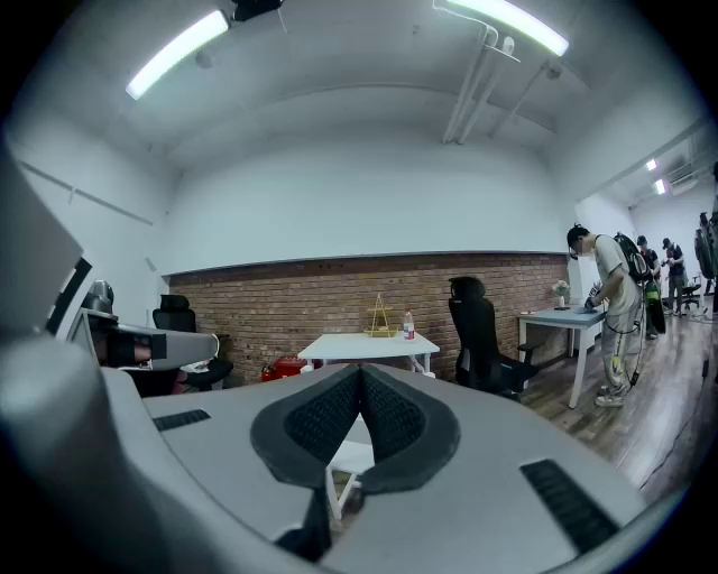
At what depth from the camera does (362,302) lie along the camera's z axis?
4.941ft

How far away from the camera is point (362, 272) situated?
5.047 feet

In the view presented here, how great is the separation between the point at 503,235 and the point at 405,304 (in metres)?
1.24

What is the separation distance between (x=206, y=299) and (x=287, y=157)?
73.37 inches

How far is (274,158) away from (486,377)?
9.158 feet

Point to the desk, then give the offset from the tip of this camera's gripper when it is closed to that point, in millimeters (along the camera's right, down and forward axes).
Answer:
(366,345), offset (49, 364, 949)

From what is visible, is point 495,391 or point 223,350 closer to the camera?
point 495,391

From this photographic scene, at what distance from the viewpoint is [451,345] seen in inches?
55.99

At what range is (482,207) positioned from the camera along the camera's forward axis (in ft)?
4.70

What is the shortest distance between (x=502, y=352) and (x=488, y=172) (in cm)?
199.6

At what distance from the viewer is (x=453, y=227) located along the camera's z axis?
4.661ft

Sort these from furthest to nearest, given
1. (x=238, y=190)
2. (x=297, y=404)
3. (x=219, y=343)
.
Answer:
1. (x=238, y=190)
2. (x=219, y=343)
3. (x=297, y=404)

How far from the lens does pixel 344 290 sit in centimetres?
152.6

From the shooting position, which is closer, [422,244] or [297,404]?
[297,404]

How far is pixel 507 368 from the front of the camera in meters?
0.85

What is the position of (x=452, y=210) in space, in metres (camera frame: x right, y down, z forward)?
(0.884, -0.677, 1.438)

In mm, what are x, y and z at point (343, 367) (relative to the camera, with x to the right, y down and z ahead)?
(-10, 55, 102)

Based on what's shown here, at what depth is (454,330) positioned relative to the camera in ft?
4.72
